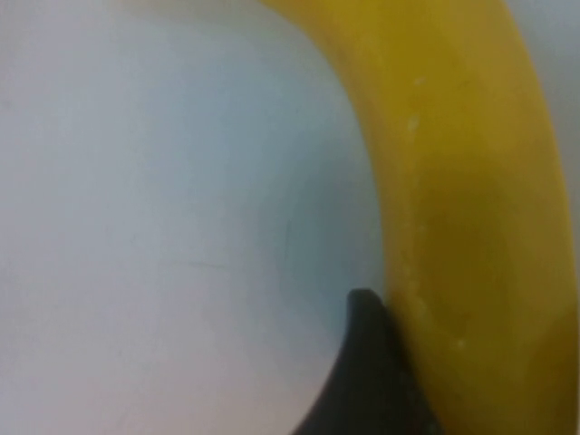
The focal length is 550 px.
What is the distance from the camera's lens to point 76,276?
143 mm

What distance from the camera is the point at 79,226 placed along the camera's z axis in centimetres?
14.6

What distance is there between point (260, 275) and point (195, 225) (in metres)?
0.022

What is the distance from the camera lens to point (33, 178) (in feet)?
0.484

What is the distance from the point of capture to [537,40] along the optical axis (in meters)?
0.156

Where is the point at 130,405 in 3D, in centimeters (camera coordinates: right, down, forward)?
(-3.9, 4.4, 13.8)

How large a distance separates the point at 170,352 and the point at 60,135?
0.216 ft

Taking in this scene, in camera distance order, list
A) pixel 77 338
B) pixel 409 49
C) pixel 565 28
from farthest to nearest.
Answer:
pixel 565 28
pixel 77 338
pixel 409 49

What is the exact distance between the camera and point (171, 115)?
153mm

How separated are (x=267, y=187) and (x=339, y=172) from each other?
0.020 m

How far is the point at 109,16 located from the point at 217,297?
0.084m

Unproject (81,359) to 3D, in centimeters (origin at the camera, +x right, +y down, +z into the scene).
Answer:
(-5.2, 3.3, 13.9)

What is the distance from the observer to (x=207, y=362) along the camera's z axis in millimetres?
140

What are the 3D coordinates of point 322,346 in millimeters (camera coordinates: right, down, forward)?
(9, 30, 141)

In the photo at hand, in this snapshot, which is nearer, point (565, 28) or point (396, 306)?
point (396, 306)

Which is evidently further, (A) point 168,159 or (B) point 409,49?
(A) point 168,159

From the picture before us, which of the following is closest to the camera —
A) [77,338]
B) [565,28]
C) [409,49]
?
[409,49]

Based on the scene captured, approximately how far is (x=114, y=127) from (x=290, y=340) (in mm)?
75

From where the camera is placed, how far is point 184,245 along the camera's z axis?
0.145 m

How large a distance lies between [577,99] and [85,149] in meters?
0.137

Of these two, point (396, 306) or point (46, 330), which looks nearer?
point (396, 306)

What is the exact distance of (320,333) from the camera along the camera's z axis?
0.141 m

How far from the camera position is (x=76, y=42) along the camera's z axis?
156mm
